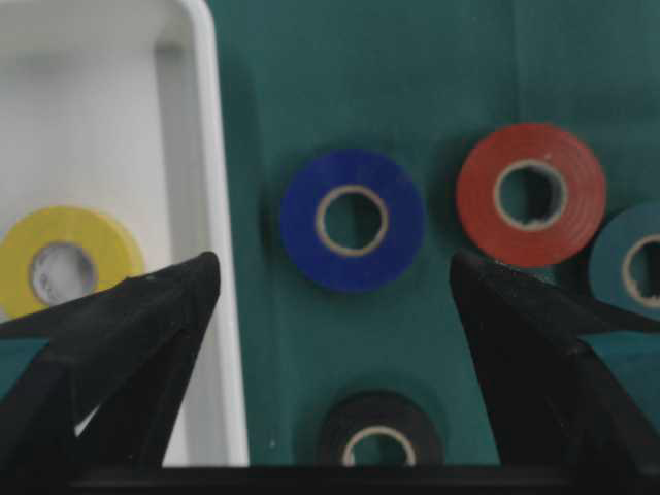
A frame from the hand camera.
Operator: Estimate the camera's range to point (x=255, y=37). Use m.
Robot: 0.358 m
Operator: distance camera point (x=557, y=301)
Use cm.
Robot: 12.0 cm
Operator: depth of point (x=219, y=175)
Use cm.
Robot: 32.1 cm
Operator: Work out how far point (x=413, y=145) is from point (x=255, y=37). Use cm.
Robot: 10.4 cm
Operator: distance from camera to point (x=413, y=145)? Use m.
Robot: 0.354 m
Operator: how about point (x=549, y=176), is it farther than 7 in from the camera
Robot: yes
